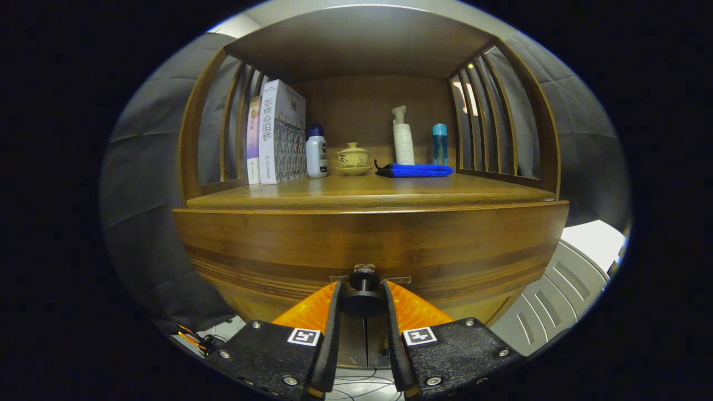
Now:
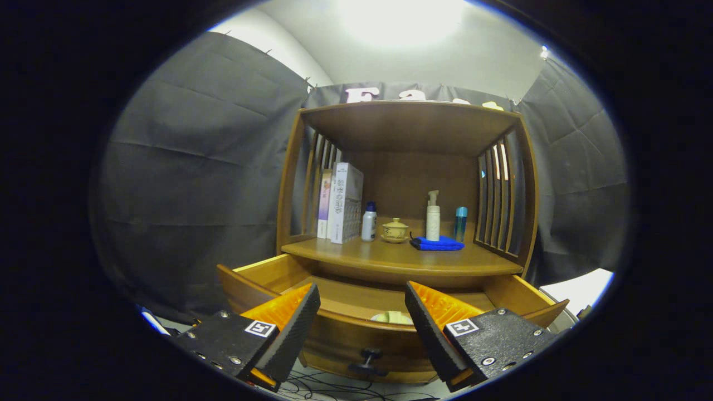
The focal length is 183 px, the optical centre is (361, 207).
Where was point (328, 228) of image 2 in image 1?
[260, 166]
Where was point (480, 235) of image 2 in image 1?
[466, 163]
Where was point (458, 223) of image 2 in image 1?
[437, 144]
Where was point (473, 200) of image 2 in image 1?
[450, 125]
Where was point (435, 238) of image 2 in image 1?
[411, 163]
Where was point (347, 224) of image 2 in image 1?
[282, 156]
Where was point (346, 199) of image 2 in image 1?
[276, 121]
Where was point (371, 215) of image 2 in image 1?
[317, 140]
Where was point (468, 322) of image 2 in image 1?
on the gripper
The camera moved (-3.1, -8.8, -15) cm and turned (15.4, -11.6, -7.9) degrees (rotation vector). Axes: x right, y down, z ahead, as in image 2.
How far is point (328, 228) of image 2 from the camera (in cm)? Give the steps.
Same point in image 1: (260, 166)
Lens distortion: too large to triangulate
Depth ≈ 52.6 cm
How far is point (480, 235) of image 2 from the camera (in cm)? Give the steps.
Same point in image 1: (466, 163)
Lens distortion: too large to triangulate
Depth ≈ 52.7 cm
